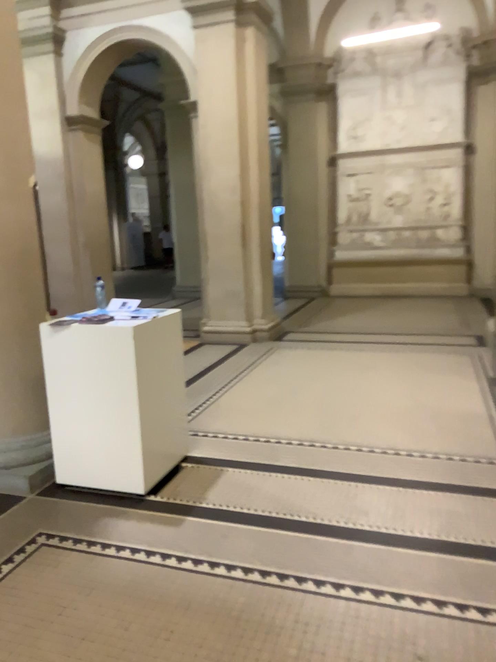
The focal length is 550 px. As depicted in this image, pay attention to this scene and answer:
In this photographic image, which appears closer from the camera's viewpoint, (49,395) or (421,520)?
(421,520)

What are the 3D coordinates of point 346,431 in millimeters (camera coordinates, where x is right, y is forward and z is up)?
(716, 3934, -779)

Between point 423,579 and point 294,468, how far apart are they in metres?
1.21

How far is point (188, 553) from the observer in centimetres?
254

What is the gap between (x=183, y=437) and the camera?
361 cm

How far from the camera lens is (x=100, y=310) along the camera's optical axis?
329 cm

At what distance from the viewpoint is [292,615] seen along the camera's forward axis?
2111mm

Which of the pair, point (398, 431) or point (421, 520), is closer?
point (421, 520)

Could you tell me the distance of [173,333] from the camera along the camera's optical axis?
329cm

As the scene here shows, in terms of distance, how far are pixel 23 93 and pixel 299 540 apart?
3.02 m

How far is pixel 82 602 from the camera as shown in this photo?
7.30 feet

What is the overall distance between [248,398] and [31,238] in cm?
231

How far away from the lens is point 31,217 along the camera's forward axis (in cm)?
327

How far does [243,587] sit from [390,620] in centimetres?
60

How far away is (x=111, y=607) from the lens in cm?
219

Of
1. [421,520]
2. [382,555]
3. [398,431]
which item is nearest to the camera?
[382,555]

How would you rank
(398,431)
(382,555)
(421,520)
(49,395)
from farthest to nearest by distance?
(398,431) → (49,395) → (421,520) → (382,555)

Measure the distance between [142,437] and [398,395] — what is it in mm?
2476

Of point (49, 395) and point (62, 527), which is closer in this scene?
point (62, 527)

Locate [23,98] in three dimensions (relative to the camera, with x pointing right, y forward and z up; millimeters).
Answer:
(-1345, 3279, 1354)

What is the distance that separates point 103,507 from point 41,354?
0.94m

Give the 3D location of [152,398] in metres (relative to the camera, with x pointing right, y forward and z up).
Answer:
(-0.54, 3.14, -0.43)

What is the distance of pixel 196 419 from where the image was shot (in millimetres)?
4336
